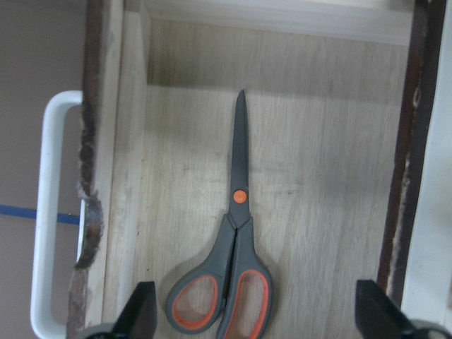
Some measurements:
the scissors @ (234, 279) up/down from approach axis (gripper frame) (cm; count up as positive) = -3.2
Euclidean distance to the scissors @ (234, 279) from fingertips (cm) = 8.7
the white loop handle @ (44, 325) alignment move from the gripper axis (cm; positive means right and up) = [-13.3, -4.9]
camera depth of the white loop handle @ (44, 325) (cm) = 21.4
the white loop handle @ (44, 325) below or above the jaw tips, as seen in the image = below
